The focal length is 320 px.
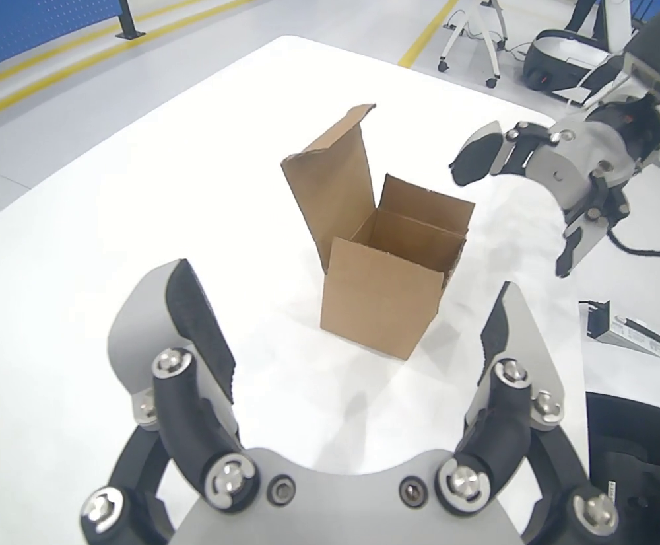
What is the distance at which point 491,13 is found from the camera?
9.849 feet

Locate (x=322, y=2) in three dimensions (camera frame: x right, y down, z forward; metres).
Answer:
(-0.082, -2.569, 2.891)

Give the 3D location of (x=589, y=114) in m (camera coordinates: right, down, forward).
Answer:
(0.231, -0.141, 0.257)

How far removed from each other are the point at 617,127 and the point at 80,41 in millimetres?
2800

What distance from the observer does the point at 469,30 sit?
281.7 centimetres

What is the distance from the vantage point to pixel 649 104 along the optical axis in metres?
0.219

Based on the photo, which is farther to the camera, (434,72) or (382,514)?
(434,72)

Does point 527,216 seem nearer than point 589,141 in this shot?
No

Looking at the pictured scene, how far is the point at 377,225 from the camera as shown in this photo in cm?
26.7

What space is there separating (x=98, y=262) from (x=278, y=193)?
0.635ft

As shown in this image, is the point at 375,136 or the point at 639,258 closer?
the point at 375,136

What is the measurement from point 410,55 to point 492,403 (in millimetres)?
2911

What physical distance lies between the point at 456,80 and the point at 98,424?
265.3cm

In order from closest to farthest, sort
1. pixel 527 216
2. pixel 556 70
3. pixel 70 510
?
pixel 70 510, pixel 527 216, pixel 556 70

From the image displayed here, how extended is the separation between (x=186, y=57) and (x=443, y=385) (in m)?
2.482

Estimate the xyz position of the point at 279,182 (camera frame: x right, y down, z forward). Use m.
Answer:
(-0.061, -0.110, 0.387)

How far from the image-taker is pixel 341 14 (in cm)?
275.2

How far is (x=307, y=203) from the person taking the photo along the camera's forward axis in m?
0.186

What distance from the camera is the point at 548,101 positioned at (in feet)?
7.055

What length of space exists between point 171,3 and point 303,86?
2629mm

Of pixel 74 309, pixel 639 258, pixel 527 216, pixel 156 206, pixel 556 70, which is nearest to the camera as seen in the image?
pixel 74 309

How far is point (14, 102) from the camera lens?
1.542 metres

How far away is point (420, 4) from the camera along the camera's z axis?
10.531 ft
